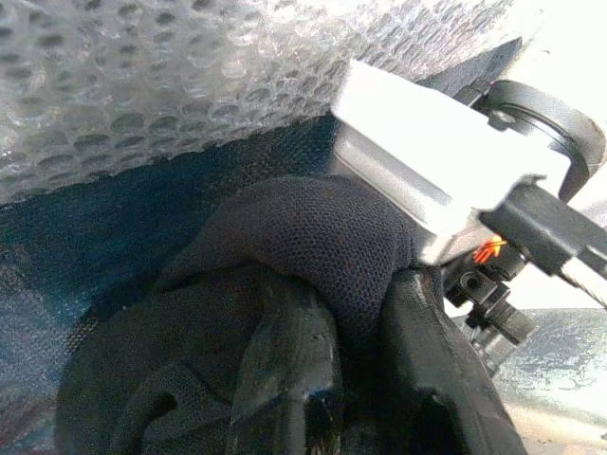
Give me the difference in range between the spot at (82, 130) and the bunched dark knit garment at (314, 237), the first being farther. (in centimeters) -> 2.3
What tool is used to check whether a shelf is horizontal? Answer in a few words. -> A spirit level
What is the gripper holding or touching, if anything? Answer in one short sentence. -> The gripper is touching a bunched piece of dark fabric.
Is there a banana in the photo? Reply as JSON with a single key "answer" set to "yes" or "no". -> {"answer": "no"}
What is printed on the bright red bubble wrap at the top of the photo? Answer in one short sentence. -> The bubble wrap is not red; it is clear and silvery.
